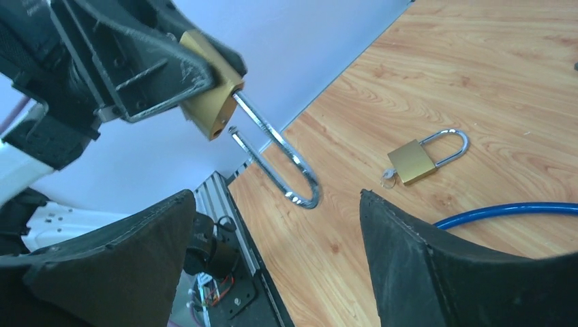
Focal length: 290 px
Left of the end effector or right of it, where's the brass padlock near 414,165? right
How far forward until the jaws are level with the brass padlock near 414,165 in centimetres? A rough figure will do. approx. 19 cm
